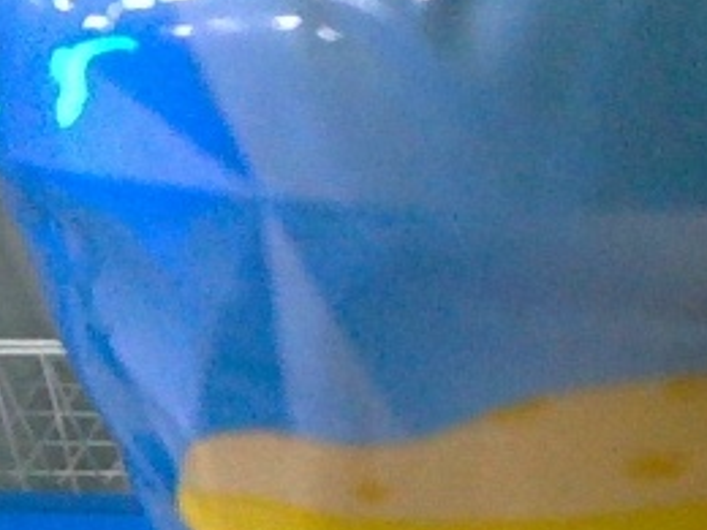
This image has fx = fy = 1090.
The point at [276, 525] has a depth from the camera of 3.4 inches.
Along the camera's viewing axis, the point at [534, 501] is 3.1 inches out.
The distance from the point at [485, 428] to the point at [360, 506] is 0.5 inches.
